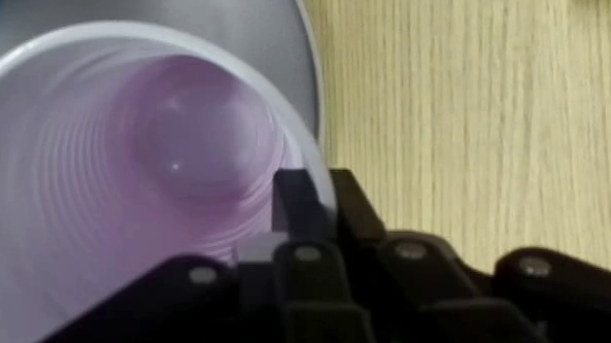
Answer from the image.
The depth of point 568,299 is 121 millimetres.
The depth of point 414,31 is 320 millimetres.
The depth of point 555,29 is 321 millimetres.
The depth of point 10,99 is 154 millimetres.
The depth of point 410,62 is 323 millimetres.
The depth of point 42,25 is 314 millimetres.
